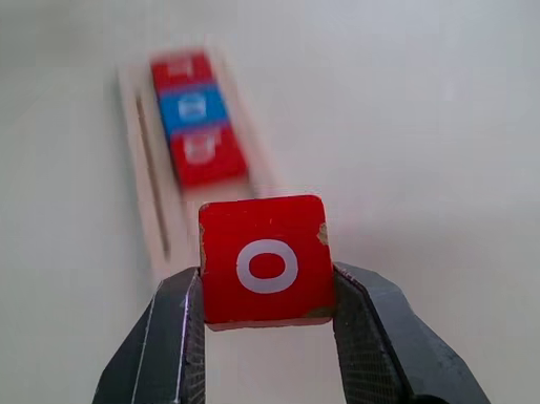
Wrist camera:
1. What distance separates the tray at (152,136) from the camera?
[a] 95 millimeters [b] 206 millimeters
b
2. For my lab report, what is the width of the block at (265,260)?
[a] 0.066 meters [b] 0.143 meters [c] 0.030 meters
c
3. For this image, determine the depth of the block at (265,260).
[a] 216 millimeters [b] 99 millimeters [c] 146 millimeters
b
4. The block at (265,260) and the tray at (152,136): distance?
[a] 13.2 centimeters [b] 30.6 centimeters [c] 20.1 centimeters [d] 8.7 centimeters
a
